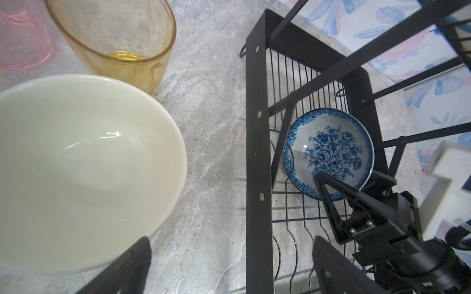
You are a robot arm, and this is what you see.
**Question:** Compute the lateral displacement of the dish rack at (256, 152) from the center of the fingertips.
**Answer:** right 3.4 centimeters

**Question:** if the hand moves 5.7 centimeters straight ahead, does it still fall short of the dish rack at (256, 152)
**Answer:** yep

